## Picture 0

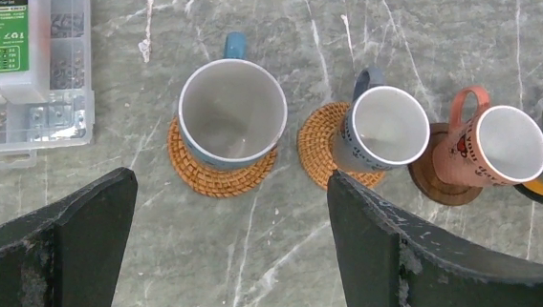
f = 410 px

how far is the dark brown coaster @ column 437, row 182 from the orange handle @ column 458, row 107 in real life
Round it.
3 inches
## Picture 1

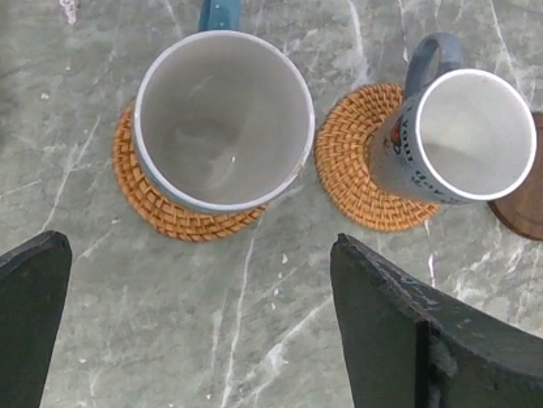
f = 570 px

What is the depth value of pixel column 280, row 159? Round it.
11 inches
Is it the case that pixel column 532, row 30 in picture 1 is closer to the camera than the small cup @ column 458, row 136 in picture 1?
no
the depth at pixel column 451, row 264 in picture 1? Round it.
16 inches
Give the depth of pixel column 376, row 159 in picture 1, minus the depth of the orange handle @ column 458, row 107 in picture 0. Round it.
-3 inches
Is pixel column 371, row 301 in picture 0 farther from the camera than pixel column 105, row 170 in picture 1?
no
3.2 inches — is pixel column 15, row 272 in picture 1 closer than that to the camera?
no
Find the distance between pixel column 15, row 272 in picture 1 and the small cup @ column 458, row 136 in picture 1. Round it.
12 inches
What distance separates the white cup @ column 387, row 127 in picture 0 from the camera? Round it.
15 inches
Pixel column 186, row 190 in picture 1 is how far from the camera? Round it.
14 inches
